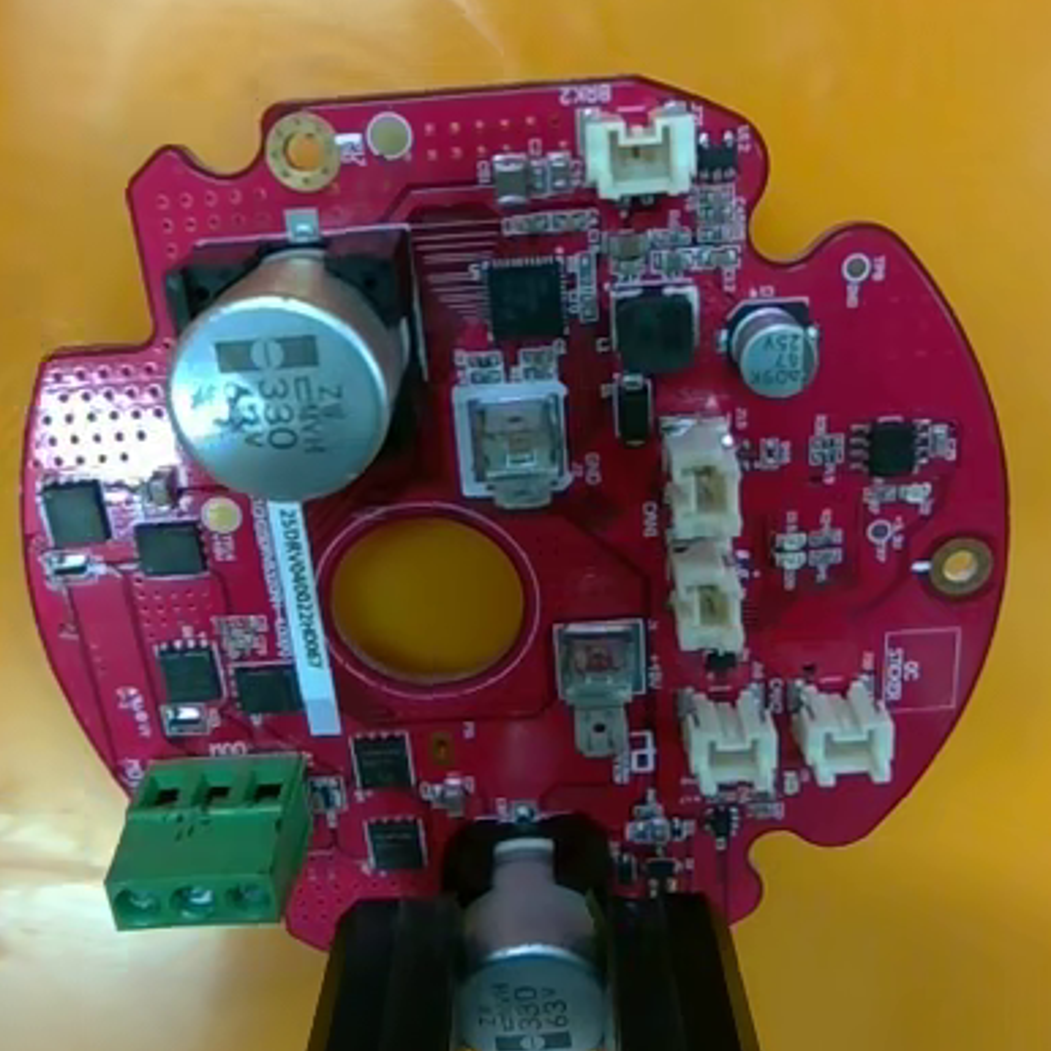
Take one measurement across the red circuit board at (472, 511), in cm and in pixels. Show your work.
Physical span: about 9.3 cm
Edges: (26, 541), (1002, 476)
Span in pixels = sqrt((1002 - 26)^2 + (541 - 476)^2) = 978 px
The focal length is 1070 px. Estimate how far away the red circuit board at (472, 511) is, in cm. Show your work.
Depth = focal length * physical span / span in pixels = 1070 * 9.3 / 978 = 10.2 cm
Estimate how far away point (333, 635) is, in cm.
10.4
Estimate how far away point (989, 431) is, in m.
0.102
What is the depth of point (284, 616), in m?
0.102
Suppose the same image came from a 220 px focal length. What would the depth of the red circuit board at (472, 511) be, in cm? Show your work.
Depth = focal length * physical span / span in pixels = 220 * 9.3 / 978 = 2.1 cm
